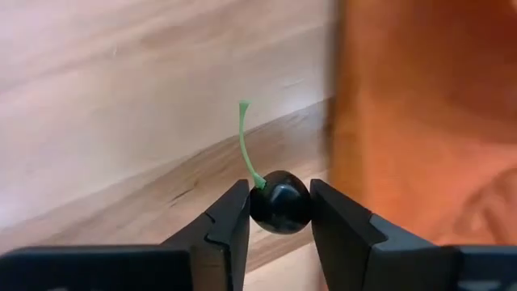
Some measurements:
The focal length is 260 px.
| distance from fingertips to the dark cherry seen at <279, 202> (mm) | 13 |
